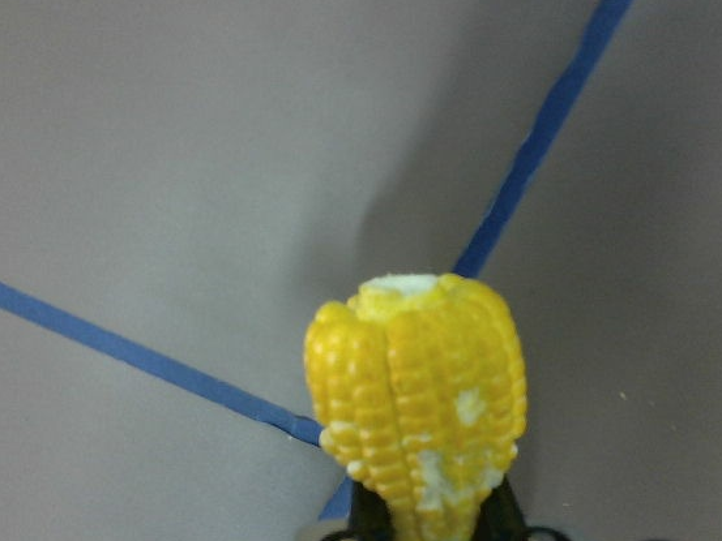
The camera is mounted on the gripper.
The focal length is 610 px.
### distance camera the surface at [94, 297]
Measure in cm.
About 24.2 centimetres.

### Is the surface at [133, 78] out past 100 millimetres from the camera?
Yes.

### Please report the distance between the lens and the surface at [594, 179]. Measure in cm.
I'd say 22.5 centimetres.

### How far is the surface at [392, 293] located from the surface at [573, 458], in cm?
~15.1 centimetres

